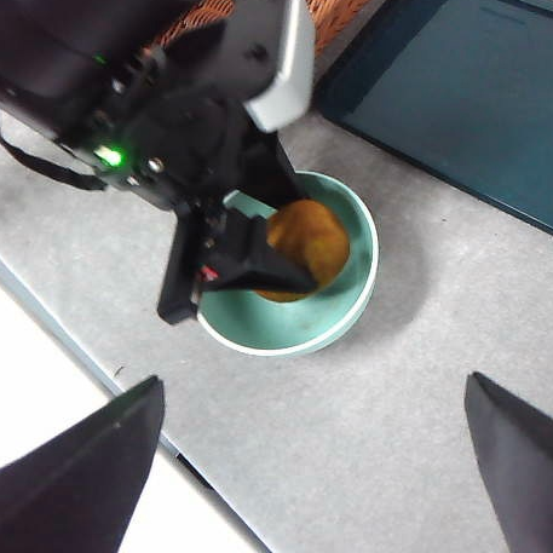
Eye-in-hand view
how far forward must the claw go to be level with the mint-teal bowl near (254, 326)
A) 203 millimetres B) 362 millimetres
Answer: A
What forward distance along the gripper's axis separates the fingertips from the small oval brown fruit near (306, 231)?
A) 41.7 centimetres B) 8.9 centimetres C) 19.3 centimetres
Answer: C
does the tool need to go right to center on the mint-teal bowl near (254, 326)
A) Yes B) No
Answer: B
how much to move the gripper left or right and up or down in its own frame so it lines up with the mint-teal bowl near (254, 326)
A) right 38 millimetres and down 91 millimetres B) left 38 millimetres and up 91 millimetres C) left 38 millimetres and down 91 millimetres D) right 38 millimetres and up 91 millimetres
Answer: C
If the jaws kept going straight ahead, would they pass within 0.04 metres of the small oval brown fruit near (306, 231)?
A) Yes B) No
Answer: A
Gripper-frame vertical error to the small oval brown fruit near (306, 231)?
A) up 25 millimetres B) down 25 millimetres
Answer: B
